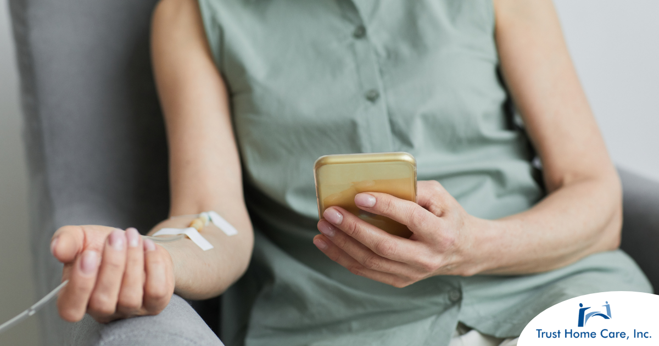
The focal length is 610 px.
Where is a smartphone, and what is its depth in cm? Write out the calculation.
Pixel: (365, 180)
Opposite edges: (313, 177), (415, 188)
Size in the image = √((415 - 313)² + (188 - 177)²) = 103 px
Real size ≈ 6.9 cm
Distance from the camera = focal length × real size / size in the image = 610 × 6.9 / 103 = 40.9 cm
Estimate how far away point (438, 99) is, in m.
0.58
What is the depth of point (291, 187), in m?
0.59
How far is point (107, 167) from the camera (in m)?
0.68
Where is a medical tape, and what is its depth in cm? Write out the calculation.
Pixel: (190, 235)
Opposite edges: (160, 229), (212, 244)
Size in the image = √((212 - 160)² + (244 - 229)²) = 54 px
Real size ≈ 4.4 cm
Distance from the camera = focal length × real size / size in the image = 610 × 4.4 / 54 = 49.7 cm
